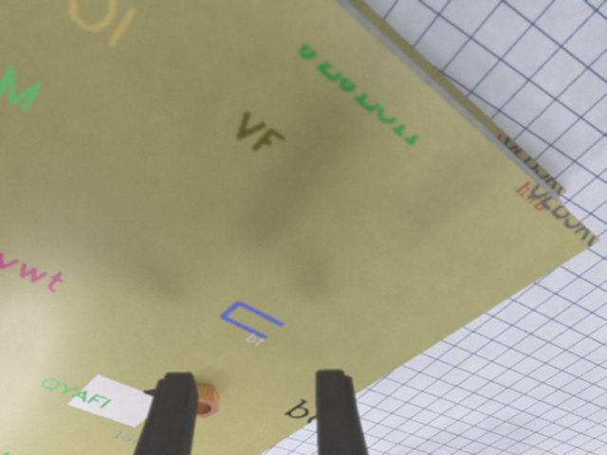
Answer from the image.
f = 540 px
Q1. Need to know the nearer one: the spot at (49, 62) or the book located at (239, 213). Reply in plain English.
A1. Of the two, the spot at (49, 62) and the book located at (239, 213), the one nearest the camera is the spot at (49, 62).

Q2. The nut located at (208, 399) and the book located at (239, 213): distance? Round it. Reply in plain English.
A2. Measured in 3D, the distance from the nut located at (208, 399) to the book located at (239, 213) is 6 centimetres.

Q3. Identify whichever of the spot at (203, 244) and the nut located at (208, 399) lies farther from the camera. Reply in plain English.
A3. Given the spot at (203, 244) and the nut located at (208, 399), the farther one from the lens is the nut located at (208, 399).

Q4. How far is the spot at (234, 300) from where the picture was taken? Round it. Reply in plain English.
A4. The spot at (234, 300) sits 13 centimetres from the camera.

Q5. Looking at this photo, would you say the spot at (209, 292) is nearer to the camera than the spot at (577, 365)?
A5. yes

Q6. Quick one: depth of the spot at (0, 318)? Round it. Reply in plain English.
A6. Measured from the camera, the spot at (0, 318) is 13 centimetres away.

